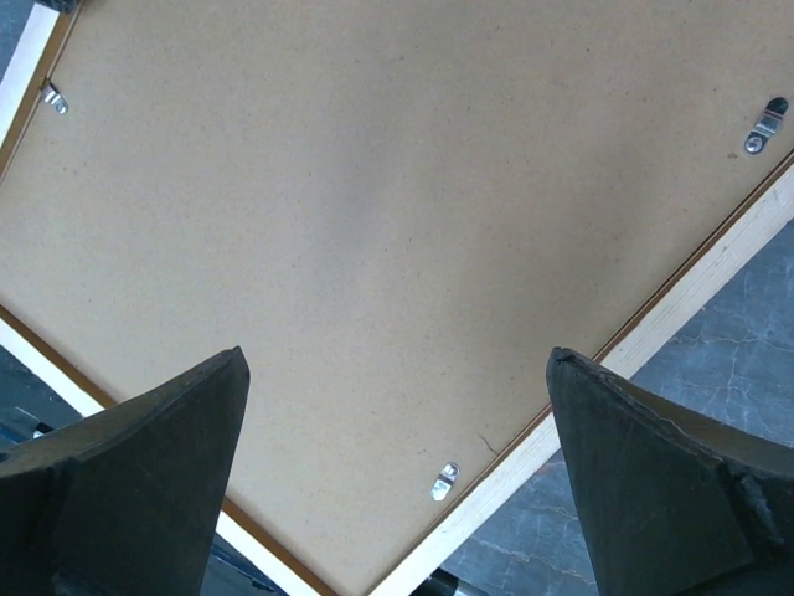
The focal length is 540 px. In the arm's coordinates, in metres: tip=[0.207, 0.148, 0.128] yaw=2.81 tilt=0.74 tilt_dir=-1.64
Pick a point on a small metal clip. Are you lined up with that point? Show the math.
Small metal clip: pixel (764, 129)
Going straight down, the gripper lands at: (452, 293)
Gap right in the image ≈ 0.128 m
Gap up in the image ≈ 0.073 m
Image right, in the arm's axes = (cos(yaw), sin(yaw)) = (cos(2.81), sin(2.81)) = (-0.946, 0.326)
Image up, in the arm's axes = (-sin(yaw), cos(yaw)) = (-0.326, -0.946)
Move = gap right × image right + gap up × image up = 0.128 × (-0.946, 0.326) + 0.073 × (-0.326, -0.946) = (-0.145, -0.027) m
New position = tip + move = (0.207, 0.148) + (-0.145, -0.027) = (0.062, 0.121) m
Length of the move = √((-0.145)² + (-0.027)²) = 0.147 m
Lined up (within 0.02 m)? 0.147 ≥ 0.02, so no
